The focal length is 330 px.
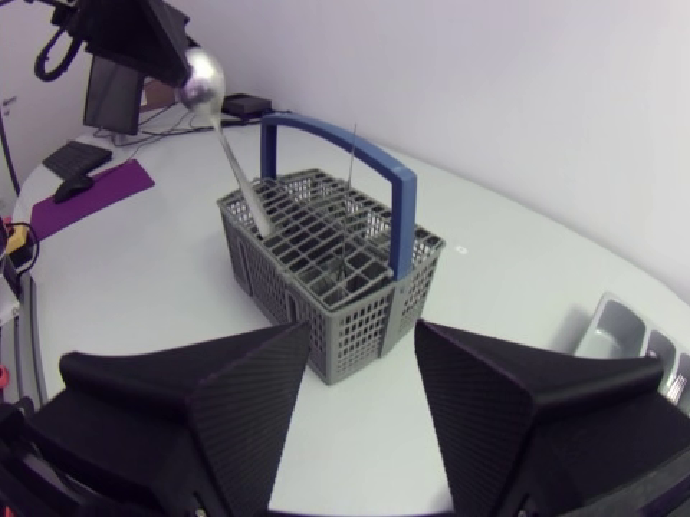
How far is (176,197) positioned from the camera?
0.601 m

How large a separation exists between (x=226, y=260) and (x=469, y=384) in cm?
43.6

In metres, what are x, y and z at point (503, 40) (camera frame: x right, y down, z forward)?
(0.324, -0.451, 0.507)

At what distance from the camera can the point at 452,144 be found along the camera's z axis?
719mm

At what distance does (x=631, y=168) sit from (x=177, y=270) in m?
0.826

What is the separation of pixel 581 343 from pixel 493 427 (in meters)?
0.324

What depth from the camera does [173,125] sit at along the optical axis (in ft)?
3.372

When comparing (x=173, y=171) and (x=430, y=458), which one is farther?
(x=173, y=171)

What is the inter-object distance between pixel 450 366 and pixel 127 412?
8.2cm

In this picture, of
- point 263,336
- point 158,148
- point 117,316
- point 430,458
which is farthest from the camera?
point 158,148

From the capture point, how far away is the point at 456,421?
0.082m

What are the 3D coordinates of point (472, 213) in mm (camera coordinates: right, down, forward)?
(246, -87, 597)

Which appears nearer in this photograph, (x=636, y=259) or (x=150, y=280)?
(x=150, y=280)

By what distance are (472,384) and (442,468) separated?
242 mm

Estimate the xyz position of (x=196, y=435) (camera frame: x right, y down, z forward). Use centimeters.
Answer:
(-2.8, 3.3, 5.0)

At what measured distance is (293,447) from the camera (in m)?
0.261

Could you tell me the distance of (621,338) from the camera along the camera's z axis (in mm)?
326

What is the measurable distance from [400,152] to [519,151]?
321 millimetres

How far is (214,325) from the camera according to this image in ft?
1.202

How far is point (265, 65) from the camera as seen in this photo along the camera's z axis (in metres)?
1.077

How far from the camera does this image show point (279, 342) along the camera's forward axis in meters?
0.096

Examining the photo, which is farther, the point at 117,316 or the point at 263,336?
the point at 117,316

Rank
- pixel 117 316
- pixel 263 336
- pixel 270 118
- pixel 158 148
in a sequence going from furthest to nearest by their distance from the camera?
pixel 158 148 > pixel 117 316 > pixel 270 118 > pixel 263 336
